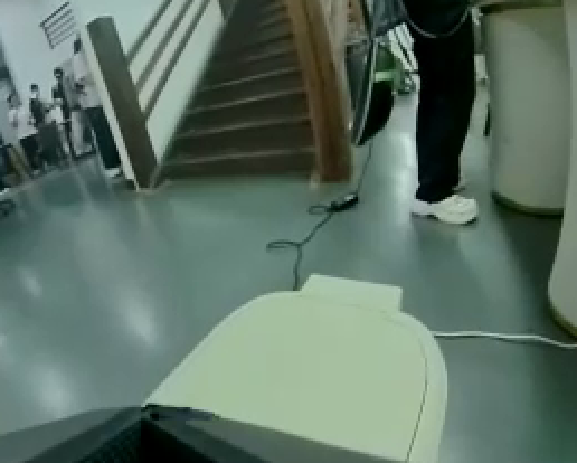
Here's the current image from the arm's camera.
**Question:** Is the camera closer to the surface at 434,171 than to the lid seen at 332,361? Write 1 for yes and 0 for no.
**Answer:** 0

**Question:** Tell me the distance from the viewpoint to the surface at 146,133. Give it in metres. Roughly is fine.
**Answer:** 2.32 metres

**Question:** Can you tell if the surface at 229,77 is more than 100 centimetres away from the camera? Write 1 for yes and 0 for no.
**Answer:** 1

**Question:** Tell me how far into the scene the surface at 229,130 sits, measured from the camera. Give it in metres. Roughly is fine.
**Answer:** 2.46 metres

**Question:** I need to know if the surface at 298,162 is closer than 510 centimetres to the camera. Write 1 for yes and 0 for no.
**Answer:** 1

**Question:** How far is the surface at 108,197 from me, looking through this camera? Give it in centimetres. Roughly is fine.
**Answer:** 235 centimetres

